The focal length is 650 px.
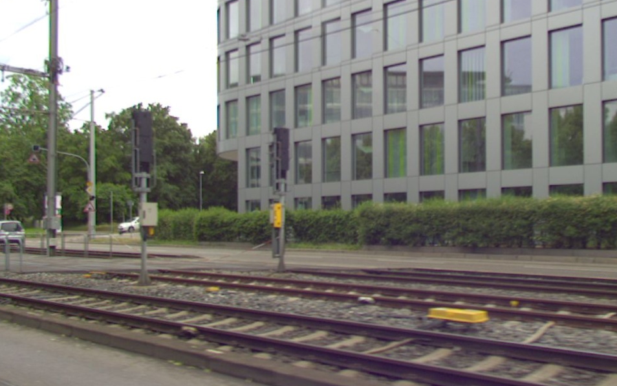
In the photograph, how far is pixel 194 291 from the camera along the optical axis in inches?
508

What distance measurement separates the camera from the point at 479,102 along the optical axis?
31.7 meters

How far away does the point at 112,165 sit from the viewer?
77050 millimetres

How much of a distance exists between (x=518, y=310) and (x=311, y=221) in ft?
75.4

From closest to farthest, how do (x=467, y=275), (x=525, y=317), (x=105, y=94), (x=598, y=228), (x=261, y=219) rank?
(x=525, y=317) → (x=467, y=275) → (x=598, y=228) → (x=105, y=94) → (x=261, y=219)

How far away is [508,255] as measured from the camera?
76.0 ft

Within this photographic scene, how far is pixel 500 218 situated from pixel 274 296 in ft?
43.4

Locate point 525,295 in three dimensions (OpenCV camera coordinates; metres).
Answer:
(3.96, 1.81, 11.40)

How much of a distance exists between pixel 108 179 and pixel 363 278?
67.9 m

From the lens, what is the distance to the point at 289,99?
42.3 metres

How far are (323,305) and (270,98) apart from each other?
34.1 metres

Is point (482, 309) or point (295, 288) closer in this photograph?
point (482, 309)

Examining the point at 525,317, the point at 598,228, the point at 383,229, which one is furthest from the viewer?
the point at 383,229

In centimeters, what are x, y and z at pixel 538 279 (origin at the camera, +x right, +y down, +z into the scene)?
(540, 197, 1465)

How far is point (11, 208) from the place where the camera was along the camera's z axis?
67.3 metres

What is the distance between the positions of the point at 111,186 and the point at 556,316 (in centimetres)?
7079

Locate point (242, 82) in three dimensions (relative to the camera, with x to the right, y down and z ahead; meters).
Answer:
(-4.44, -7.46, 45.85)

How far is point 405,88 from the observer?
3507 cm

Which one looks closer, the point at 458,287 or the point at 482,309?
the point at 482,309

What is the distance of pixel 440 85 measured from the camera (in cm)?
3908

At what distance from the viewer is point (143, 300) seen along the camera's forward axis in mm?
11987

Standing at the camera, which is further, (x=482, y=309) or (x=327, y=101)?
(x=327, y=101)

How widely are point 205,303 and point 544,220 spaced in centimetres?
1439
